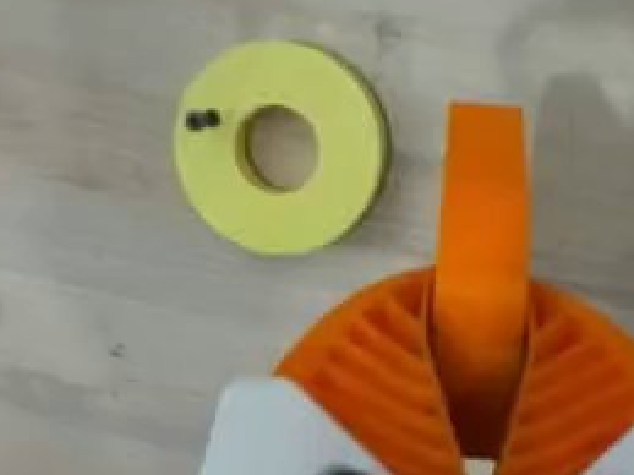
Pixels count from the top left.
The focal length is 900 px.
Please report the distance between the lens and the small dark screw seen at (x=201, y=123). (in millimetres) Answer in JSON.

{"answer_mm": 379}

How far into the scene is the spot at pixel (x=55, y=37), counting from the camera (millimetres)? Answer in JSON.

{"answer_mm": 419}

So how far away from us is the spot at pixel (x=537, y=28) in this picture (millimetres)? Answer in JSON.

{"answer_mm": 364}

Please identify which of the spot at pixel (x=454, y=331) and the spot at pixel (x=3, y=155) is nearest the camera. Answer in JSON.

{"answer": "spot at pixel (x=454, y=331)"}

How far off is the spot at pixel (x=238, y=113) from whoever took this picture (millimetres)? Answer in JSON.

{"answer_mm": 388}

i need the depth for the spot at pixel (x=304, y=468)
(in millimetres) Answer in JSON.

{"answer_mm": 142}

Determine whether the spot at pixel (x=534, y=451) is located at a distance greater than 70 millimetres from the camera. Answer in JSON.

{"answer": true}

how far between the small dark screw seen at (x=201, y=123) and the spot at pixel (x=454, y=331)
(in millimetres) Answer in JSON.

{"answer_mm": 221}

